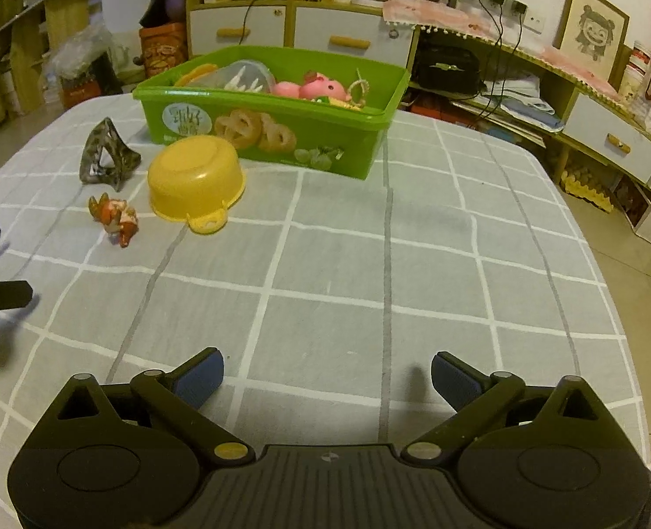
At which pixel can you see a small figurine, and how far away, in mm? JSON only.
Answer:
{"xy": [116, 220], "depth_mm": 196}

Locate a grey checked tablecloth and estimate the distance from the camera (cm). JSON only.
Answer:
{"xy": [330, 263], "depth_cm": 20.5}

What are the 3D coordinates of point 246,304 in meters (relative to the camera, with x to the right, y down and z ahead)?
(-0.044, 0.022, 0.179)

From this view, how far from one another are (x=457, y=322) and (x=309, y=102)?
0.184 meters

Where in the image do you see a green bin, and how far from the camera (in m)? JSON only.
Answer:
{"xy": [281, 131], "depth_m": 0.248}

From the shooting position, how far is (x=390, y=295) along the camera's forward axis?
0.193 m

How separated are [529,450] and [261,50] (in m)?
0.482

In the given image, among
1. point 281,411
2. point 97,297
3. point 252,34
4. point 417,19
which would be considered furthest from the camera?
point 252,34

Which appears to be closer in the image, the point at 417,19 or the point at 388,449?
the point at 388,449

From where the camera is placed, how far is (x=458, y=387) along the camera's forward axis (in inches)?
4.21

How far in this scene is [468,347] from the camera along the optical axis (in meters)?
0.173

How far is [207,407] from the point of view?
13.7 cm

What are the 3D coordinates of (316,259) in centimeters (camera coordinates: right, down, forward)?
(-0.6, -0.3, 20.6)

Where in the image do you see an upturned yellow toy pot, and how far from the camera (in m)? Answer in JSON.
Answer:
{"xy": [194, 175], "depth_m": 0.204}

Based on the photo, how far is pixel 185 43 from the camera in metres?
0.977

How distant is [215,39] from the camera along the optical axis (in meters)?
0.888

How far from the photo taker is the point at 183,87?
0.775 feet

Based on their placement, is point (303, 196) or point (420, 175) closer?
point (303, 196)

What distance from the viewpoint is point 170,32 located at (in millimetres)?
908

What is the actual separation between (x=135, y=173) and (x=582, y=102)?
116.9 cm

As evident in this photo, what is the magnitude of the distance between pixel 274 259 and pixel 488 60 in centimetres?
107.7
